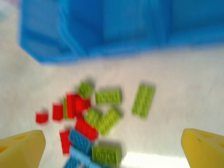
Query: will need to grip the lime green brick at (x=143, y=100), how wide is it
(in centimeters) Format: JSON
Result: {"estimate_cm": 3.3}
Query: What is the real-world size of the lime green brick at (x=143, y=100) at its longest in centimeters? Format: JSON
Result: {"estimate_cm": 6.6}
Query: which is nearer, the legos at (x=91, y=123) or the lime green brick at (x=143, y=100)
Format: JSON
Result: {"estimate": "lime green brick"}
